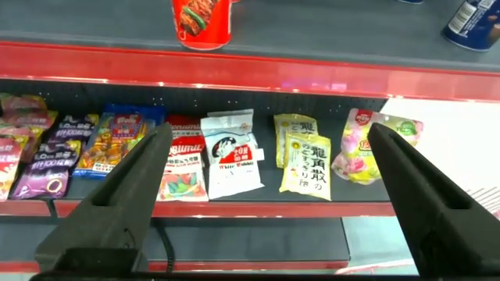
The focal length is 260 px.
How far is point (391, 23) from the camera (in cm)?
39.4
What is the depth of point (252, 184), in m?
0.664
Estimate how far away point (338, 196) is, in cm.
68.0
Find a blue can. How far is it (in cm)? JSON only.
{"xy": [471, 30], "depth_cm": 35.3}
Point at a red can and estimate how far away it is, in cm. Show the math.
Position in the image: (201, 16)
Edges: (175, 25), (230, 25)
Size in pixels = 230 - 175 = 55 px
Physical size ~ 6.0 cm
Distance from the camera = focal length * physical size / size in pixels = 260 * 6.0 / 55 = 28.4 cm
